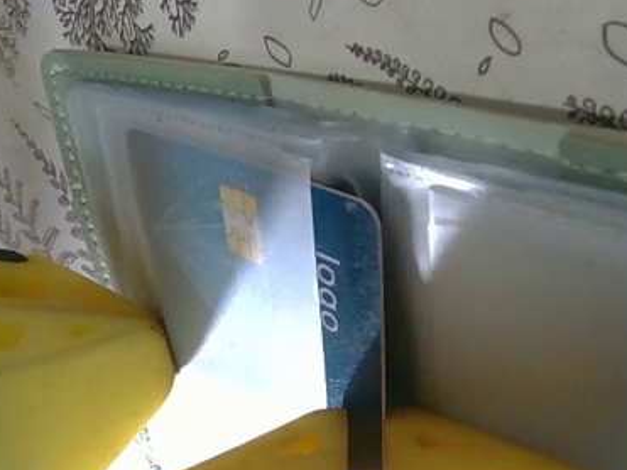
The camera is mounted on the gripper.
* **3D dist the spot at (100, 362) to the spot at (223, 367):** 0.8 inches.
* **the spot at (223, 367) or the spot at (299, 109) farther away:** The spot at (223, 367).
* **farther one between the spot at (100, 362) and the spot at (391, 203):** The spot at (100, 362).
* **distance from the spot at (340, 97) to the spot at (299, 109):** 0.3 inches.
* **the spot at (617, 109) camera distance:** 2.4 inches.
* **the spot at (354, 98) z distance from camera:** 3.2 inches.
